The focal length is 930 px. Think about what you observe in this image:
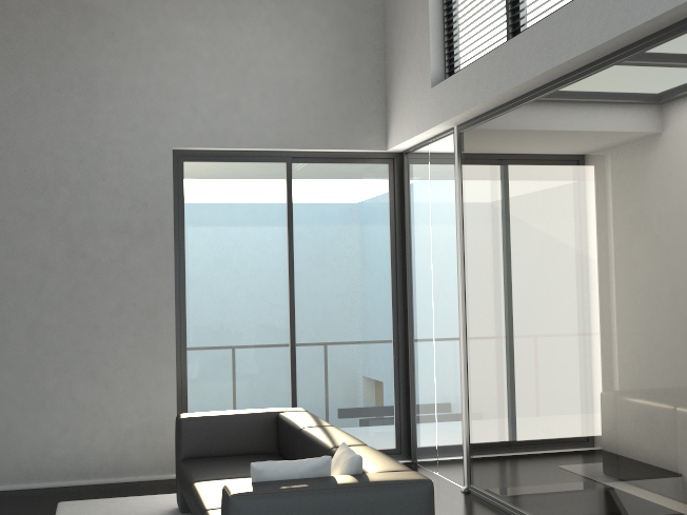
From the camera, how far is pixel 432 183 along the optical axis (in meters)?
7.52

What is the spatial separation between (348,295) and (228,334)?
1101mm

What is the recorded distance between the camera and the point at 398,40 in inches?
306

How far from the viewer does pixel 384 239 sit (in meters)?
8.24

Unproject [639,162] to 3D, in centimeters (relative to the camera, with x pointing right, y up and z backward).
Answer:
(146, 47, -467)

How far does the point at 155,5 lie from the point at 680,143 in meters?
4.82

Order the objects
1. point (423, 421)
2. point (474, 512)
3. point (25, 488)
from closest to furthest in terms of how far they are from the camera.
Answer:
point (474, 512), point (25, 488), point (423, 421)

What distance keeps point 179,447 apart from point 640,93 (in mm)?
3710

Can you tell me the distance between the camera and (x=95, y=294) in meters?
7.47

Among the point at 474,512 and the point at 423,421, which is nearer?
the point at 474,512

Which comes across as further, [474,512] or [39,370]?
[39,370]

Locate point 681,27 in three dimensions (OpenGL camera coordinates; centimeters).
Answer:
(154, 105, -431)

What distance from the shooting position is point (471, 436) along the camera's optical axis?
268 inches

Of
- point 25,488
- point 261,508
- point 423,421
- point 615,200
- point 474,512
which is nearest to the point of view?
point 261,508

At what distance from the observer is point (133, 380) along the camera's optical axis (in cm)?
752

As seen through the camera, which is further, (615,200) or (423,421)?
(423,421)

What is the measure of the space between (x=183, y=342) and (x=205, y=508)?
2.98 m

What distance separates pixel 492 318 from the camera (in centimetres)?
641

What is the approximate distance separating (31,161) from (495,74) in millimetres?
3766

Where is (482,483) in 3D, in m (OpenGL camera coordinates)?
(0.98, -1.60, -6.63)

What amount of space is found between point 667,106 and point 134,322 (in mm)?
4641

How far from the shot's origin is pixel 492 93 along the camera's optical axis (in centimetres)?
597

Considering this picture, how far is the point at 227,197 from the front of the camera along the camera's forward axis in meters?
7.87
